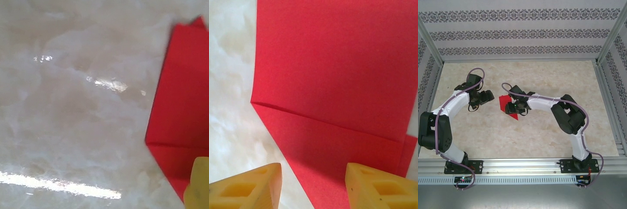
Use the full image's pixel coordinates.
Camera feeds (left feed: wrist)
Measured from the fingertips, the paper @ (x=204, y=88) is 6 inches away.
